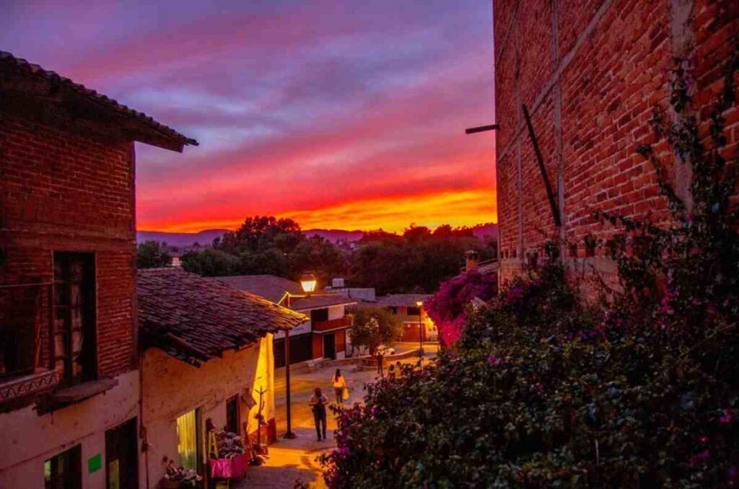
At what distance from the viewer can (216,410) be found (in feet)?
40.0

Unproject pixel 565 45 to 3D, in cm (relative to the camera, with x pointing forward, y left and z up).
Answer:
(650, -239, 243)

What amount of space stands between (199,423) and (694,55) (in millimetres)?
11075

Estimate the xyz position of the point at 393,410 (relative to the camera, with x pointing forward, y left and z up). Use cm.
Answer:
(444, -20, -139)

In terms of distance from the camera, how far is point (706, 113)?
11.2 ft

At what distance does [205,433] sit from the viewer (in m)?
11.6

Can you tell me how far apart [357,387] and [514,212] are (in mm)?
20723

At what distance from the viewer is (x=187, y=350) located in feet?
29.6

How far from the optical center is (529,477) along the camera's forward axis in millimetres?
2783

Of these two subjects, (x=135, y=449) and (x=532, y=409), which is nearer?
(x=532, y=409)

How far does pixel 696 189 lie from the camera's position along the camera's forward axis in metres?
3.41

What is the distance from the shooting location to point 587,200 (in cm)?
587

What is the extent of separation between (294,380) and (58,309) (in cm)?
2604

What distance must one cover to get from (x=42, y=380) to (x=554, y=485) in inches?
247

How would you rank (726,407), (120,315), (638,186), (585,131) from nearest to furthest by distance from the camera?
1. (726,407)
2. (638,186)
3. (585,131)
4. (120,315)

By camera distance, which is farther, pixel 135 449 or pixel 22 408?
pixel 135 449

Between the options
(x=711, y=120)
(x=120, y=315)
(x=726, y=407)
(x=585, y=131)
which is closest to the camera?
(x=726, y=407)

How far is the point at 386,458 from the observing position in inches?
152

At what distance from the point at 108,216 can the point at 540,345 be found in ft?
23.9

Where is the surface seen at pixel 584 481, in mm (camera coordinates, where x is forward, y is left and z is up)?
(2627, -1060, -1170)

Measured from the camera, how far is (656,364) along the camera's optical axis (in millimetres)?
3328

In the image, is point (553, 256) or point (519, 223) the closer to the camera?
point (553, 256)

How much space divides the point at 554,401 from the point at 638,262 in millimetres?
1694
